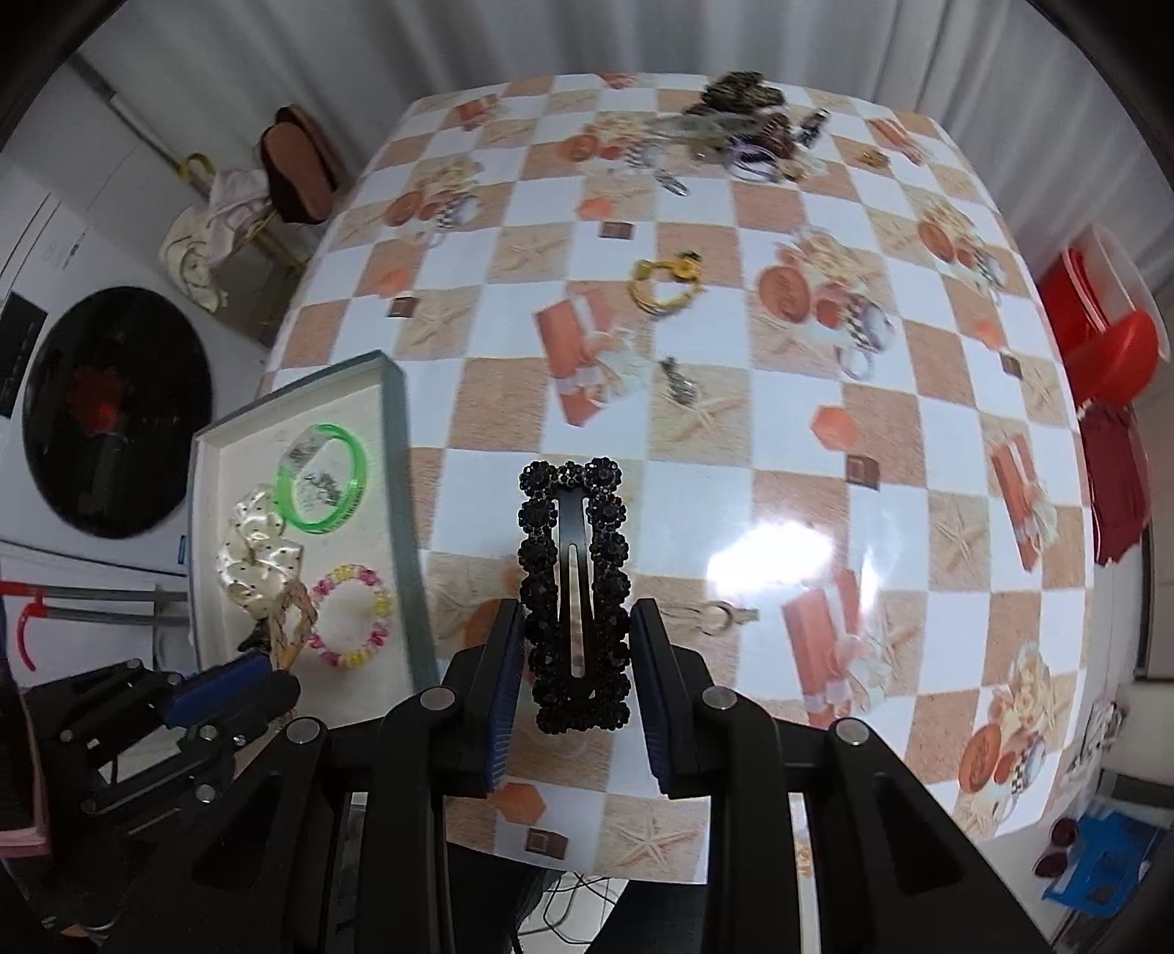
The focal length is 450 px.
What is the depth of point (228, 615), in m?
0.282
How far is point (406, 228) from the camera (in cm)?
33.9
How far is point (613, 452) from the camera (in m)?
0.267
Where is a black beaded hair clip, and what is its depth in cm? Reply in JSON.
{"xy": [572, 700], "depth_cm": 12.0}
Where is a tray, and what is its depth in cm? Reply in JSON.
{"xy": [356, 395], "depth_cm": 30.1}
